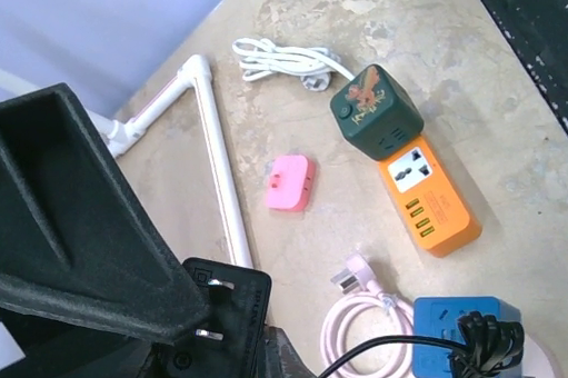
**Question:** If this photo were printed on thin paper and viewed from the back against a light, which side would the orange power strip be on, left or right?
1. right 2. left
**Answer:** 2

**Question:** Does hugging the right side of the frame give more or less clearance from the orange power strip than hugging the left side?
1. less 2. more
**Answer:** 1

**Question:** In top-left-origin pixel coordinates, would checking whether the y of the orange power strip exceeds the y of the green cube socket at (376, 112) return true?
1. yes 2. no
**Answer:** 1

